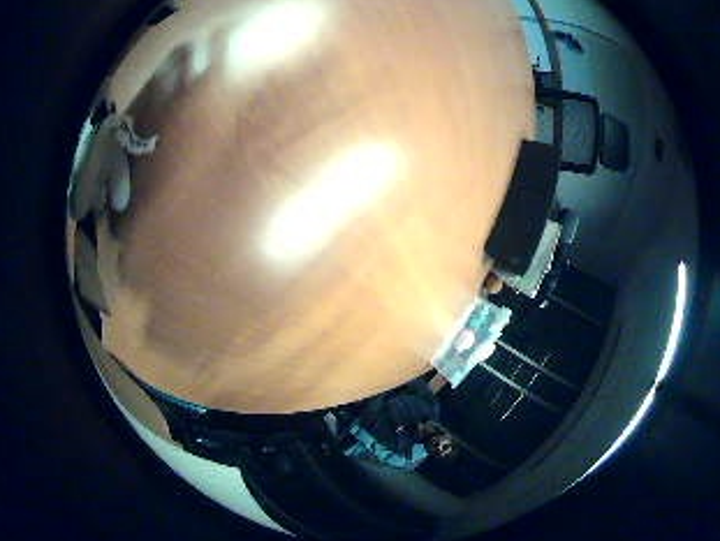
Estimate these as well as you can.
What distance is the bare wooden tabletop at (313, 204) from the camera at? 4.4 inches.
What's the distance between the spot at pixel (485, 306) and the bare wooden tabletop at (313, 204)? 34.8 inches.
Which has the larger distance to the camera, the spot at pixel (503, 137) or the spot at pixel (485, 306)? The spot at pixel (485, 306).
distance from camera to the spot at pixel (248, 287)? 4.7 inches.
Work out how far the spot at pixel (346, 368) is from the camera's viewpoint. 11.1 inches.
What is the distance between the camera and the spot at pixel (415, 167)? 5.5 inches.
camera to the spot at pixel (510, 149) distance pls 10.1 inches.
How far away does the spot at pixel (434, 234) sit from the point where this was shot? 8.6 inches.
